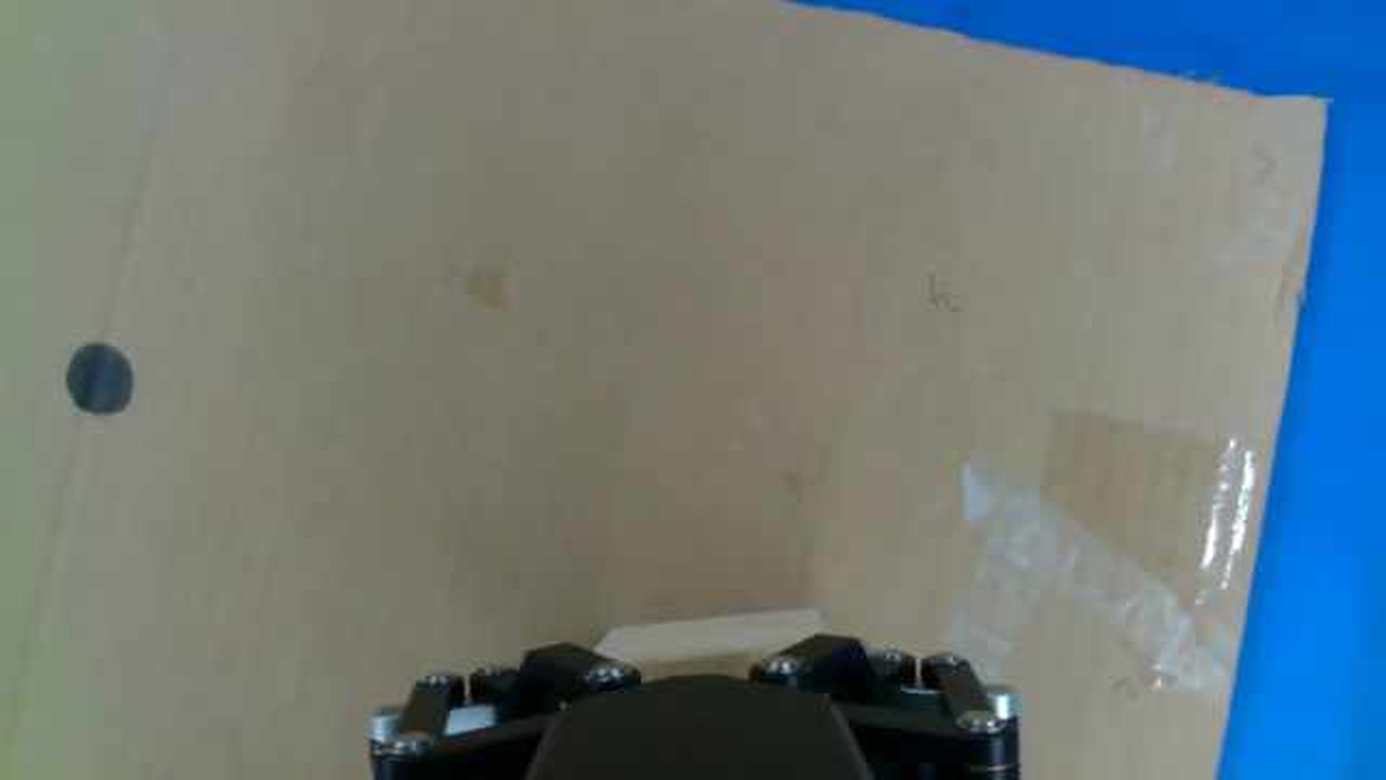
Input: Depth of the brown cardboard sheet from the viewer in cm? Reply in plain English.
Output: From the lens, the brown cardboard sheet is about 30.2 cm away.
